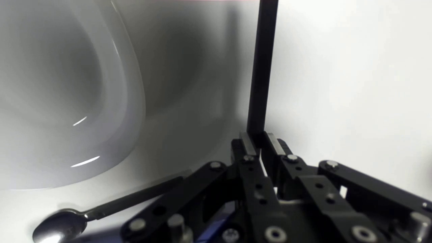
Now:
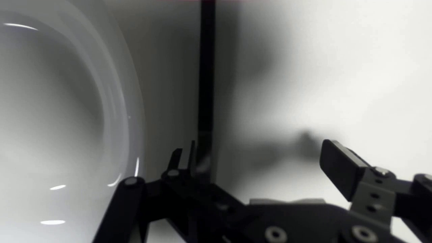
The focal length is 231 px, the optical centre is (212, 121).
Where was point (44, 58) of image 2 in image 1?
[33, 12]
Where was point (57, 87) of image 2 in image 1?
[52, 38]
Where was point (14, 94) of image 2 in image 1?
[18, 55]
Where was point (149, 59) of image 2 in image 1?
out of view
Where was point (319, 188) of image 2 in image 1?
[306, 71]
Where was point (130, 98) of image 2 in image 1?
[116, 29]
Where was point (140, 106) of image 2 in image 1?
[127, 34]
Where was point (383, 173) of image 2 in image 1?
on the gripper
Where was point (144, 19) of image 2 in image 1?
out of view
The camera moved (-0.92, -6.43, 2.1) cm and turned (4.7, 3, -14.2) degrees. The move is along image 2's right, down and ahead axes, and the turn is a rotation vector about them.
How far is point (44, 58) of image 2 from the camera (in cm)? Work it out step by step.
Same point in image 1: (33, 12)
Lens distortion: small
Corrected for the turn = (33, 12) rotated by (-4.7, -3, 14.2) degrees = (52, -11)
Shift in y = -11 - 58 = -69 px
Pixels from centre = -11 - 121 = -132 px
Depth = (focal length * move down - pixels from centre * move ahead) / shift = (231 * (-6.43) - (-132) * 2.1) / (-69) = (-1485.33 - (-277.2)) / (-69) = -1208.13 / (-69) = 17.5 cm
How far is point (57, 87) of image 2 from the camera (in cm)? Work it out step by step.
Same point in image 1: (52, 38)
Lens distortion: small
Corrected for the turn = (52, 38) rotated by (-4.7, -3, 14.2) degrees = (63, 18)
Shift in y = 18 - 87 = -69 px
Pixels from centre = 18 - 121 = -103 px
Depth = (focal length * move down - pixels from centre * move ahead) / shift = (231 * (-6.43) - (-103) * 2.1) / (-69) = (-1485.33 - (-216.3)) / (-69) = -1269.03 / (-69) = 18.4 cm
